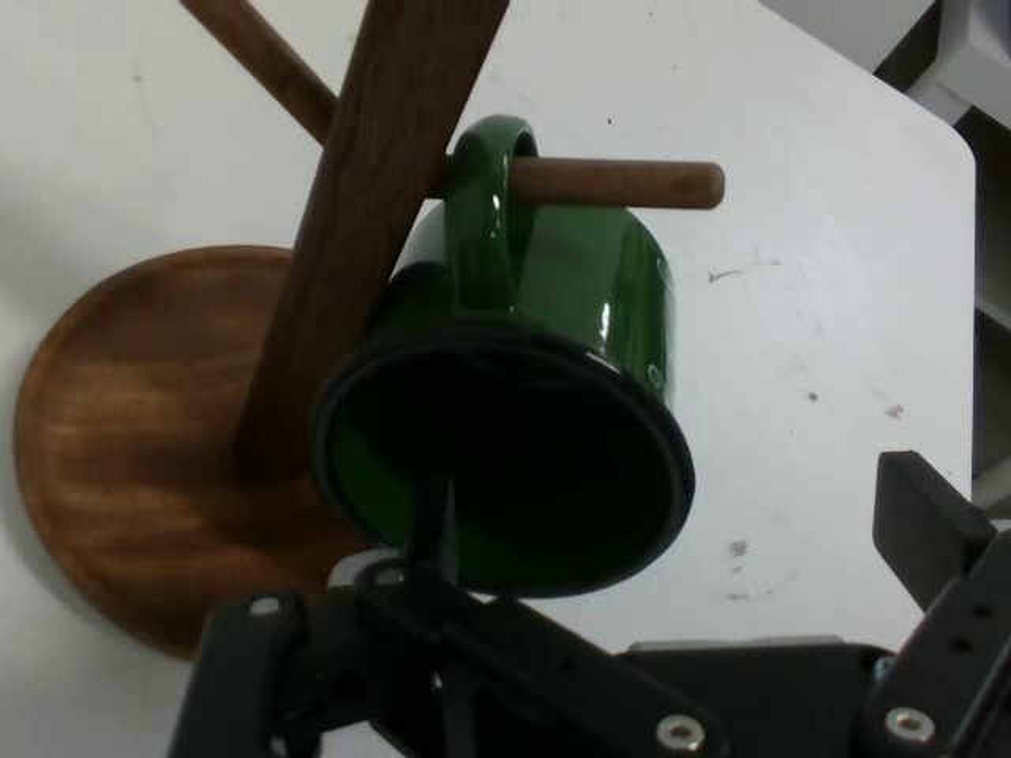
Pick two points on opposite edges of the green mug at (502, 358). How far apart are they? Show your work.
Actual span ≈ 8.0 cm
Edge pixels: (385, 295), (690, 461)
Apparent span = √((690 - 385)² + (461 - 295)²) = 347 px
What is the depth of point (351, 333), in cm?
23.1
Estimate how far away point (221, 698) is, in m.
0.109
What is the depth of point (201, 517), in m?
0.276
